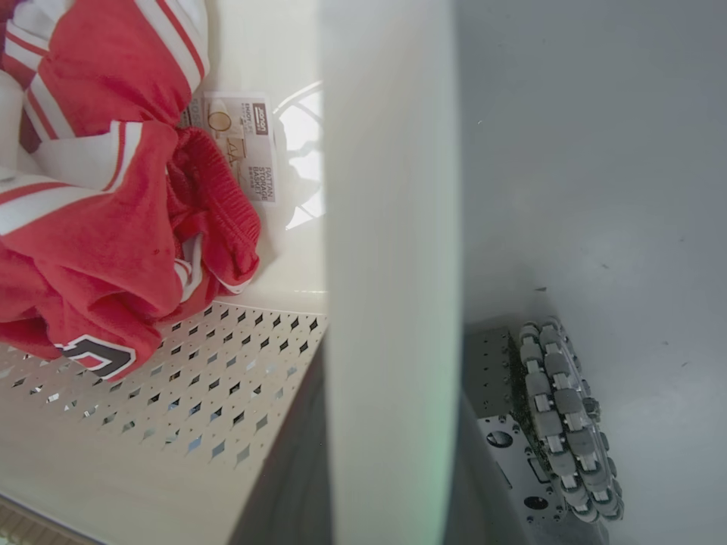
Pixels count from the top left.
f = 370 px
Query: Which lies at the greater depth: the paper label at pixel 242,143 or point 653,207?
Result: the paper label at pixel 242,143
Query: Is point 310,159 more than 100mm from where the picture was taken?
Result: yes
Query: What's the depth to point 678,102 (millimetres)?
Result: 157mm
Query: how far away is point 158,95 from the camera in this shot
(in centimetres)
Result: 18.5cm
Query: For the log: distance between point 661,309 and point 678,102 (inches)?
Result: 3.9in
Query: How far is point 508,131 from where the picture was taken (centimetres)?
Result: 18.1cm
